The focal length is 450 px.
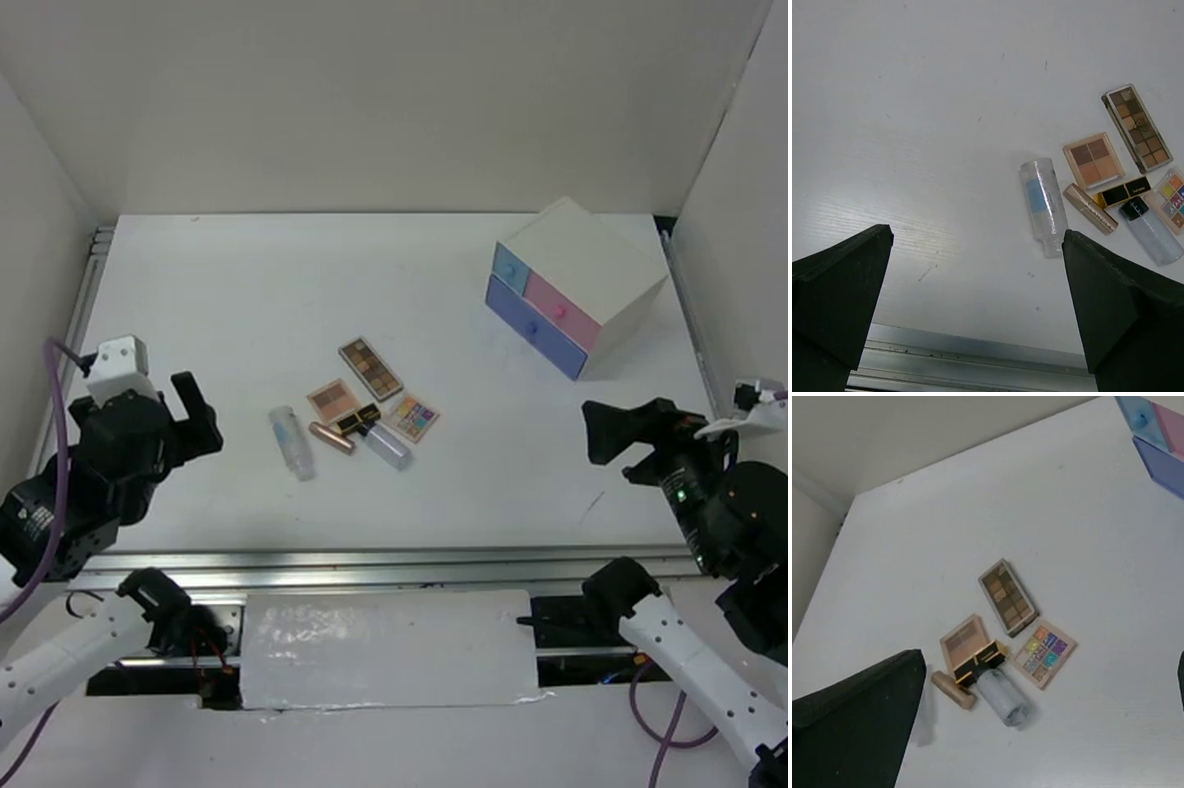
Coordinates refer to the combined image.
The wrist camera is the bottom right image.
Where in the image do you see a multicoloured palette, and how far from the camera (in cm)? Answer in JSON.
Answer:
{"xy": [1046, 653], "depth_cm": 54.8}

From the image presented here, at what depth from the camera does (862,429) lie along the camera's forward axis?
3.101 feet

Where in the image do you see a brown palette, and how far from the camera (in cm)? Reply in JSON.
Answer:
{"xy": [1007, 595], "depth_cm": 64.0}

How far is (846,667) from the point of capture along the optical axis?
0.79 meters

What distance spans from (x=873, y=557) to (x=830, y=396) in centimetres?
30.1

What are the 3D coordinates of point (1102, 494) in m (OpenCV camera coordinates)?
(0.165, -0.141, 0.634)

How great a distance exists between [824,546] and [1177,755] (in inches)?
37.26

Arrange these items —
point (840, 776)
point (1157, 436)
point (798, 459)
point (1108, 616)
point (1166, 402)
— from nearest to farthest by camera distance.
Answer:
1. point (840, 776)
2. point (1166, 402)
3. point (1157, 436)
4. point (1108, 616)
5. point (798, 459)

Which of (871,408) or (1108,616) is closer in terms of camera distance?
(1108,616)

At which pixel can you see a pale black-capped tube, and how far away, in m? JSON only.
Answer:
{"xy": [1005, 692], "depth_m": 0.513}

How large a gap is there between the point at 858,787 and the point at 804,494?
1.10 metres

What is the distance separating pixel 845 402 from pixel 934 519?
0.895 feet

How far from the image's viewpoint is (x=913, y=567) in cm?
82.5

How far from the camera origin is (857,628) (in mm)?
832

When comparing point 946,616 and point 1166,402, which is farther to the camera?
point 946,616

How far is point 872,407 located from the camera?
889 millimetres

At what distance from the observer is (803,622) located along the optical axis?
960 millimetres

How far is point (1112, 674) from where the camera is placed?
1.581 feet

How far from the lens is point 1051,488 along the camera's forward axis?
71.0 cm

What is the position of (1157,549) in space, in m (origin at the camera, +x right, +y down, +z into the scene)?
(0.207, -0.053, 0.528)
